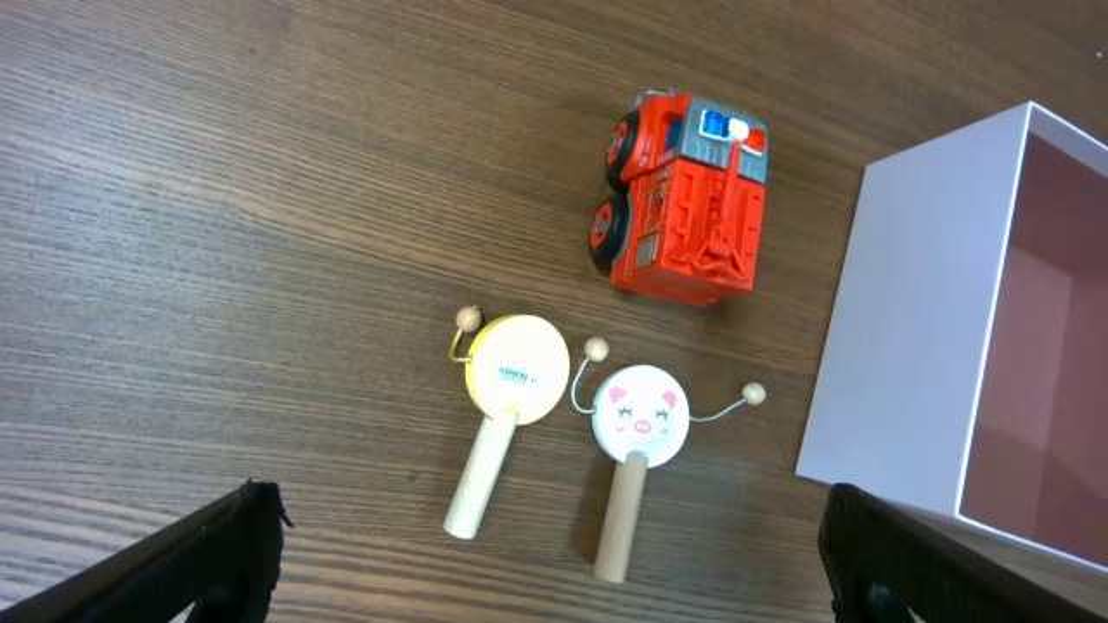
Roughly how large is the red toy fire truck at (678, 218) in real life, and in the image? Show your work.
Physical size ≈ 8.6 cm
Edge pixels: (665, 297), (698, 98)
Size in the image = √((698 - 665)² + (297 - 98)²) = 202 px
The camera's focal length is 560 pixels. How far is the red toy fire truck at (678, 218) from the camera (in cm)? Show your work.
Depth = focal length × physical size / size in the image = 560 × 8.6 / 202 = 23.8 cm
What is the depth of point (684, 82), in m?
0.310
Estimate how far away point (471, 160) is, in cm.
27.2
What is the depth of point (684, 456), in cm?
29.1
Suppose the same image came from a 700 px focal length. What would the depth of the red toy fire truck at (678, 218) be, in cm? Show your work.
Depth = focal length × physical size / size in the image = 700 × 8.6 / 202 = 29.8 cm
